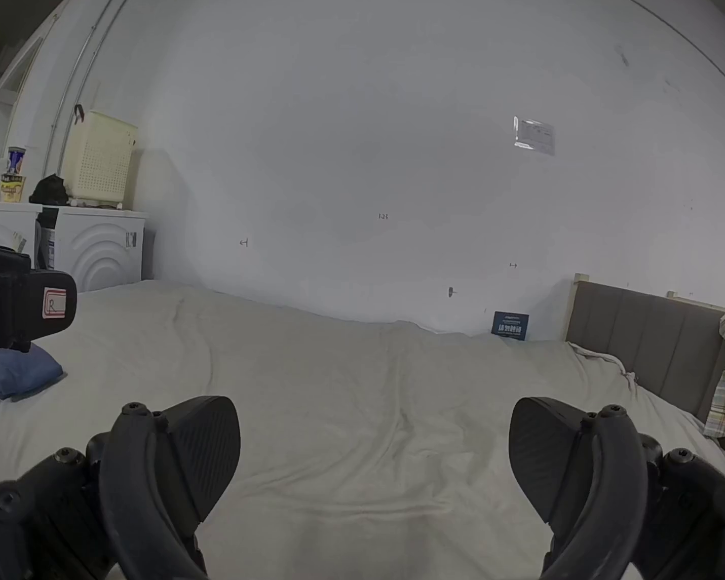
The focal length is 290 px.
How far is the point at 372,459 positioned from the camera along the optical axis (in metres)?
0.404

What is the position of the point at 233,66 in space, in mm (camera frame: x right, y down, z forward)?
(-746, -1235, 1181)

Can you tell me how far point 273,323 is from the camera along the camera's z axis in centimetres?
98.0

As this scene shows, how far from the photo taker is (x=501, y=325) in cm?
120.3

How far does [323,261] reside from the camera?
1.259 metres

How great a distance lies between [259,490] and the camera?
0.307 m

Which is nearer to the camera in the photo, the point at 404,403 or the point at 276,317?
the point at 404,403

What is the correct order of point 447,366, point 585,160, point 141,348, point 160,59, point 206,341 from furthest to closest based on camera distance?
point 160,59 > point 585,160 > point 447,366 > point 206,341 > point 141,348

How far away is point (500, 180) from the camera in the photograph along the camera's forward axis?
1112 millimetres

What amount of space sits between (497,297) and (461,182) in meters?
0.533

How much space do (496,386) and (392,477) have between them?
425mm

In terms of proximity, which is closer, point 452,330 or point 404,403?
point 404,403

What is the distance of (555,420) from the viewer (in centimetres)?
6.9

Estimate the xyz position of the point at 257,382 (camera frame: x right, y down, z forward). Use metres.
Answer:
(-0.223, 0.200, 0.573)

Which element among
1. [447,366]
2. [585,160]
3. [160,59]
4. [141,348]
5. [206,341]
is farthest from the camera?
[160,59]

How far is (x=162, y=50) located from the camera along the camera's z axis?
3.989ft

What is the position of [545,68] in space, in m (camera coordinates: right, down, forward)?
(0.938, -1.119, 0.969)

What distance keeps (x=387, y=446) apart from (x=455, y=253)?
36.54 inches

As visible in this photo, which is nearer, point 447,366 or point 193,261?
point 447,366

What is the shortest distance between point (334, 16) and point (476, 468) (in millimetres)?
1916

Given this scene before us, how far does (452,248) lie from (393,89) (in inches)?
31.05

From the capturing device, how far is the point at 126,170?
1.170 metres

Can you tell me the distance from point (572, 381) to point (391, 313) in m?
0.774
